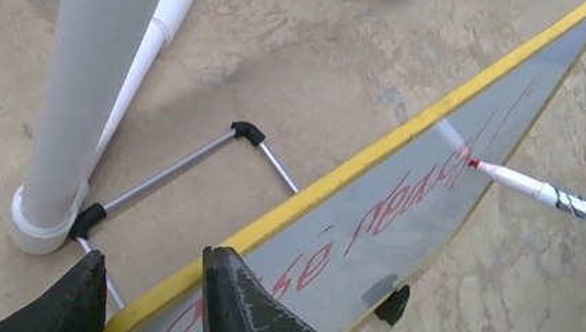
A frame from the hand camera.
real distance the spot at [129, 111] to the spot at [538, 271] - 353mm.
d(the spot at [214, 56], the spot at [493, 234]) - 266mm.
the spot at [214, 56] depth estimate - 441mm.
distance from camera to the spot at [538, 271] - 520mm.
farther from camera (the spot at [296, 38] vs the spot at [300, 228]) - The spot at [296, 38].
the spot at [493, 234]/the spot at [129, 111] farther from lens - The spot at [493, 234].
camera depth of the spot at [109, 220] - 354mm.
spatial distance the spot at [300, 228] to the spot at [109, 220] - 208mm.
